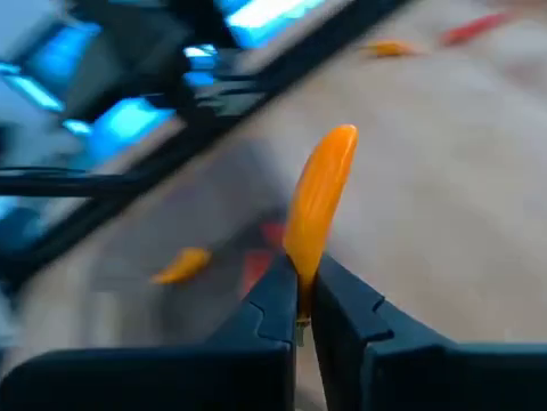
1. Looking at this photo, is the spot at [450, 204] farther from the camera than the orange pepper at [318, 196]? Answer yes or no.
yes
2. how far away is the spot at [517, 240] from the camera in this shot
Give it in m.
0.235 metres
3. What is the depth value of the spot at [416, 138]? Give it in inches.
12.9 inches
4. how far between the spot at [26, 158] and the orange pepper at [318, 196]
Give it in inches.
143.9 inches
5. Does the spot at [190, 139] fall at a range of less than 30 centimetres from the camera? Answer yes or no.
no
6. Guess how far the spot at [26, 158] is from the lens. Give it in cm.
308.2 centimetres
